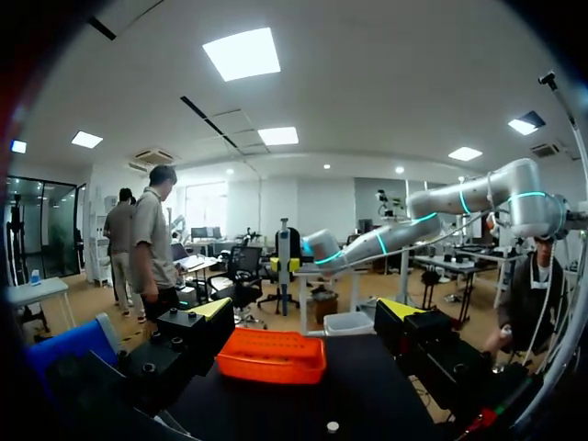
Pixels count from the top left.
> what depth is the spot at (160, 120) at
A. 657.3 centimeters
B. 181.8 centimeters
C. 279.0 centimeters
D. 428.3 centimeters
B
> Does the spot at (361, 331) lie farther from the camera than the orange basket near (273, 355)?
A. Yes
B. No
A
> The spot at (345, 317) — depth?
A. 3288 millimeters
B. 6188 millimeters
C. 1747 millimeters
C
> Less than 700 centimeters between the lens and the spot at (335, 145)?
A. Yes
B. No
A
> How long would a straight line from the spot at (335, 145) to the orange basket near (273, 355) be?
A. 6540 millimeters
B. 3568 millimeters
B
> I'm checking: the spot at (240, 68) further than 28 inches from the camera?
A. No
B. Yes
B
